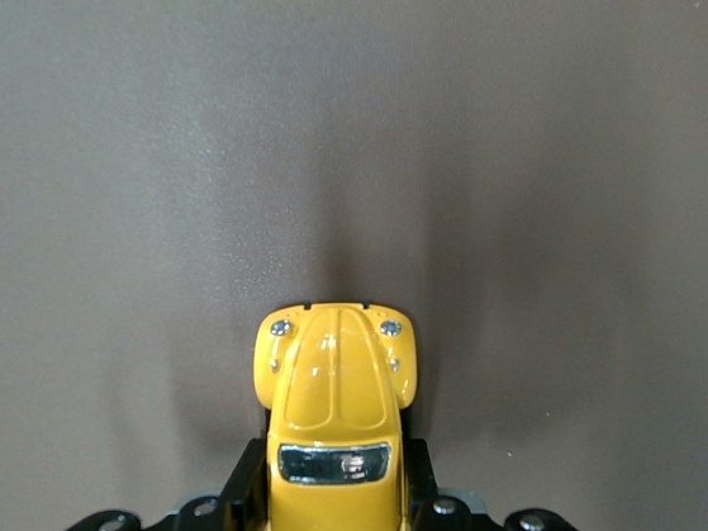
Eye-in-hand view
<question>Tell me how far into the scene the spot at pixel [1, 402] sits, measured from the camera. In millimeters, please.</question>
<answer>approximately 156 mm</answer>
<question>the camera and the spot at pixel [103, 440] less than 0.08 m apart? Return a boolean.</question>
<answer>false</answer>
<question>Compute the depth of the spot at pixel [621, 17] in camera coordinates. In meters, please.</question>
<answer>approximately 0.141 m</answer>
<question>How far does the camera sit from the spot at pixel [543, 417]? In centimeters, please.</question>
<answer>approximately 15.8 cm</answer>
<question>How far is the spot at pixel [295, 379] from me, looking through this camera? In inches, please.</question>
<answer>approximately 5.2 in</answer>
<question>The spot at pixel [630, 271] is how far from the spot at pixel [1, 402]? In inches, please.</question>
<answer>approximately 8.0 in</answer>
